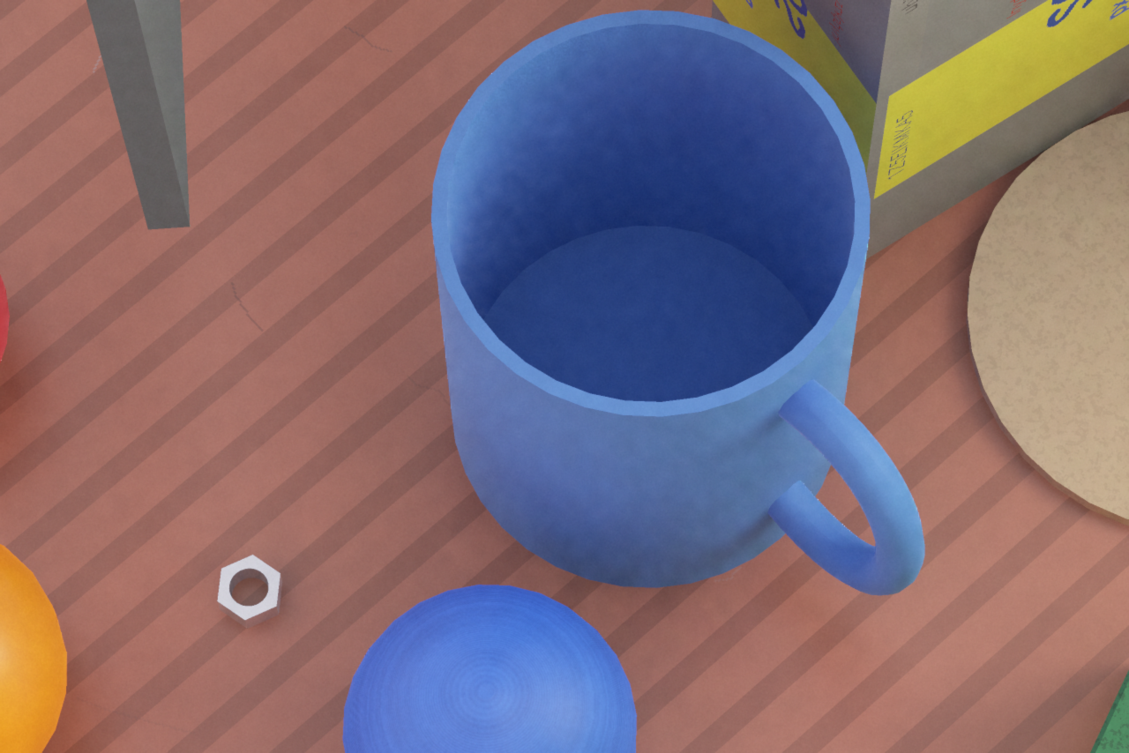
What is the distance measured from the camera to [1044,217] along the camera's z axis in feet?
3.17

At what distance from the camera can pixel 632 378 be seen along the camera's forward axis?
37.51 inches

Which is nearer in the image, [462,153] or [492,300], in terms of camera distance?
[462,153]

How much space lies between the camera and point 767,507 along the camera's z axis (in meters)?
0.91

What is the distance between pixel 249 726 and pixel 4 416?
0.296 feet

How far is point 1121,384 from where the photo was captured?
37.44 inches

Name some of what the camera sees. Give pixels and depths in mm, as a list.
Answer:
- nut (240, 574): 938 mm

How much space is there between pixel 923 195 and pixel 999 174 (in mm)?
27

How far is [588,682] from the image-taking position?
878 millimetres

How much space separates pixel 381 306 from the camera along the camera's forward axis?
963 millimetres

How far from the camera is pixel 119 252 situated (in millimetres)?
969

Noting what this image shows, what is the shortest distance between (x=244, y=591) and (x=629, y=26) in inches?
6.39

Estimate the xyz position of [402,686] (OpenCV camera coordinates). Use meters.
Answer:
(-0.033, 0.063, 0.875)

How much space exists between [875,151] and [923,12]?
6.0cm

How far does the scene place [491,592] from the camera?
890 millimetres

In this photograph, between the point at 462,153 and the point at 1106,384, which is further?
the point at 1106,384

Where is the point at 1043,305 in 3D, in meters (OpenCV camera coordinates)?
(0.106, -0.016, 0.958)
